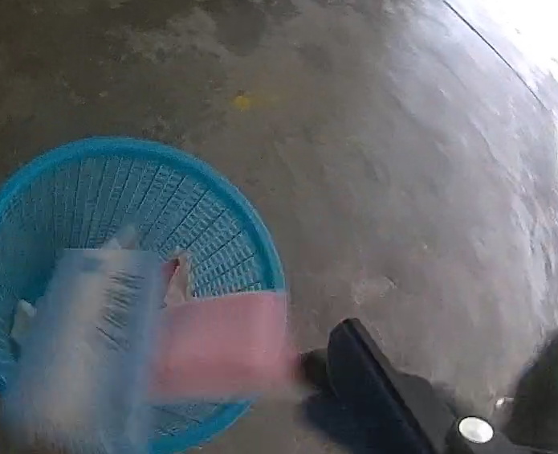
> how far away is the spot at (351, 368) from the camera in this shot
It's about 4.2 in away.
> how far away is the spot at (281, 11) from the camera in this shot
It's about 33.7 in away.
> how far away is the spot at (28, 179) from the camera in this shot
It's about 13.2 in away.
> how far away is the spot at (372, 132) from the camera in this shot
It's about 33.5 in away.
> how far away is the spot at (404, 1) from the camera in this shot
It's about 43.5 in away.
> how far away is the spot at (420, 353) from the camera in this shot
It's about 29.2 in away.
